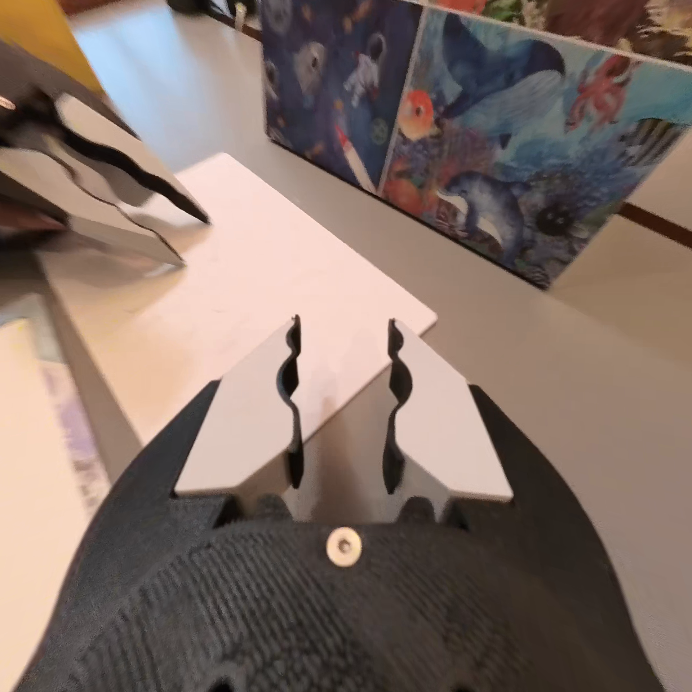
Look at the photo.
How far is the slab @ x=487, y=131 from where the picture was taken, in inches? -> I'd say 7.1 in.
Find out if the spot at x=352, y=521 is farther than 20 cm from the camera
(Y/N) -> N
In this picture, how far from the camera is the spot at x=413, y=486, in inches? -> The depth is 2.8 in.
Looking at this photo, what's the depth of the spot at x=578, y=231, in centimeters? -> The camera is 17.5 cm from the spot at x=578, y=231.
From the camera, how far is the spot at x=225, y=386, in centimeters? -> Roughly 9.0 cm.
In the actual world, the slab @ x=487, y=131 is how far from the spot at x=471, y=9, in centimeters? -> Around 5.8 cm.
